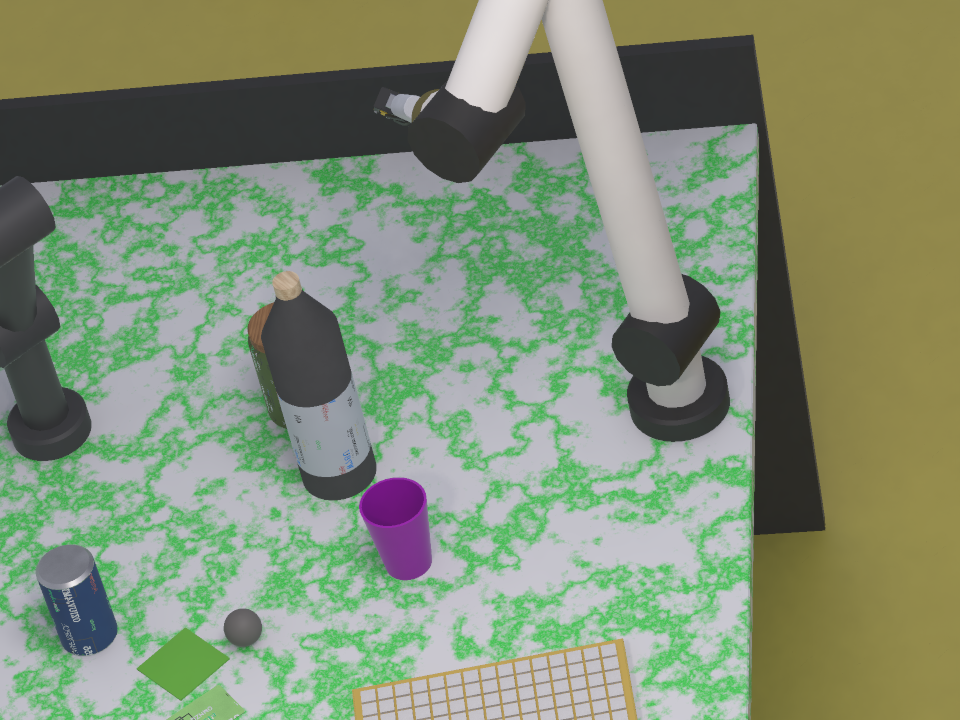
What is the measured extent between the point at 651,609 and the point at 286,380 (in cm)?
48.1

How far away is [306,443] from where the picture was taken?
4.186m

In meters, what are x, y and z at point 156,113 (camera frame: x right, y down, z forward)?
(-0.407, -0.310, 4.637)

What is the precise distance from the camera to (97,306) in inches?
179.08

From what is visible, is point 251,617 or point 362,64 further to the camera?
point 362,64

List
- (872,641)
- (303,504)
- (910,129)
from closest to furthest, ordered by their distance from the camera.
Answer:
(303,504) < (872,641) < (910,129)

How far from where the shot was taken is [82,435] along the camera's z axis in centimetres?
437.0

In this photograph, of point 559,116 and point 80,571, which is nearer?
point 80,571

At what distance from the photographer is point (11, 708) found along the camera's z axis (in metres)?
4.103

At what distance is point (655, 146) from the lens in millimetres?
4587

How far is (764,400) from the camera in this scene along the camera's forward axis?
4936mm

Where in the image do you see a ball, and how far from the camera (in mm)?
[242,627], 4081 mm

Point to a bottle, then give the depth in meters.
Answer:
[317,393], 4.125 meters

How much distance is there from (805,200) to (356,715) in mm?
1825

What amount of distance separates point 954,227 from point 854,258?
0.517 ft

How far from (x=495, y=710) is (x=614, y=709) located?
130 mm

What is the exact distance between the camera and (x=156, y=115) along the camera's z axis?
464.0cm

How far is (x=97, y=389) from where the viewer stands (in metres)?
4.444

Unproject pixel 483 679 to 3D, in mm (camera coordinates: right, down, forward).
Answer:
(4, 346, 3996)
